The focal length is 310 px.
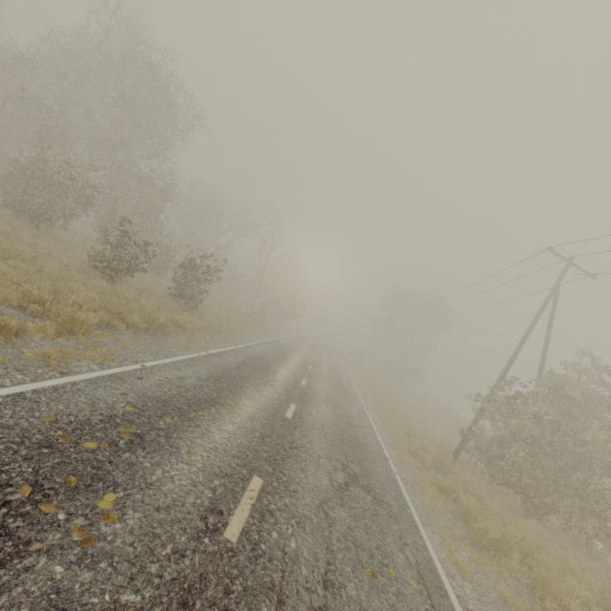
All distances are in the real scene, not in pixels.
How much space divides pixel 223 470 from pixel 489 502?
35.8 feet

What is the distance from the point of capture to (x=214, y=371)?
30.4 ft

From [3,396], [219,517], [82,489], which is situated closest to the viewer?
[82,489]

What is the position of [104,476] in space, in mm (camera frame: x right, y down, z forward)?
(-2337, 1993, 3553)

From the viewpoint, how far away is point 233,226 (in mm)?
27203

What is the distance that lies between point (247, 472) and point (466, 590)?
15.0 feet

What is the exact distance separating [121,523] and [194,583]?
939 mm

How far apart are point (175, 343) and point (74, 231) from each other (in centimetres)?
1985

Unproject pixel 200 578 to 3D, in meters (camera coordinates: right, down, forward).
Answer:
(-1.02, 2.65, 2.97)

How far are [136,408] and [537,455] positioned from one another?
1424 centimetres

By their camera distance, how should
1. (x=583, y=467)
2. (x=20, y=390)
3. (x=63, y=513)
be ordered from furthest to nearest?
1. (x=583, y=467)
2. (x=20, y=390)
3. (x=63, y=513)

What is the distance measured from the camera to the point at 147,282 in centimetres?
1823

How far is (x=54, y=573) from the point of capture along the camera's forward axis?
2.42m

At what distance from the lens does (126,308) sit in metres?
9.98

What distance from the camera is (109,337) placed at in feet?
27.1

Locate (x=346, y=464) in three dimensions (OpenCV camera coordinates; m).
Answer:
(1.01, 3.94, 7.57)

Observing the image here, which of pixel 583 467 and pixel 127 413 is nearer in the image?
pixel 127 413

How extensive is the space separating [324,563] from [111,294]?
11277 millimetres

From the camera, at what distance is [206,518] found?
3699 millimetres

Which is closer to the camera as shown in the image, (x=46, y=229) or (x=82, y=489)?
(x=82, y=489)

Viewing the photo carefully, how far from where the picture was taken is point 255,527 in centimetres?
397

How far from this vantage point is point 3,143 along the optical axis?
61.8ft

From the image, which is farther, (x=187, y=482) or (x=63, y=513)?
(x=187, y=482)
